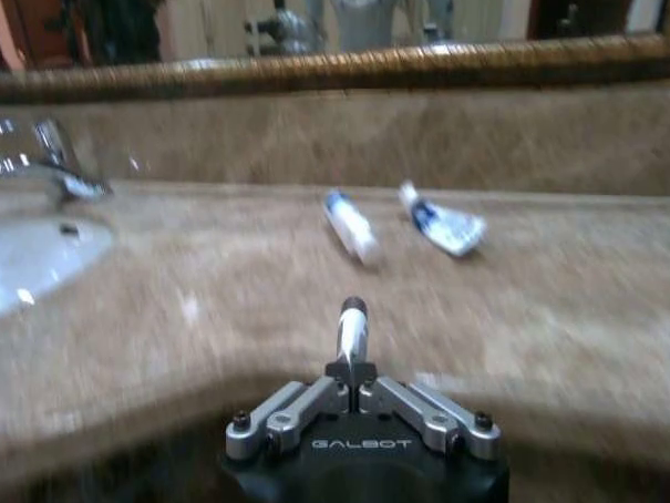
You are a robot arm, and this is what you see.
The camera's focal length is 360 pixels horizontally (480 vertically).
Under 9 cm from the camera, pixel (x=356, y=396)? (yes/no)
no
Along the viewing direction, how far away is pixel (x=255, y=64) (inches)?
approximately 24.7 in
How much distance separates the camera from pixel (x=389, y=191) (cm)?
approximately 64.9 cm
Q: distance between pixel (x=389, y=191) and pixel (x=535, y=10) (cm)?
approximately 29.5 cm
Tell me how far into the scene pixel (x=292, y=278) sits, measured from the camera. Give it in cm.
approximately 43.8 cm
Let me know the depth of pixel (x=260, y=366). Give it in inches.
approximately 12.4 in
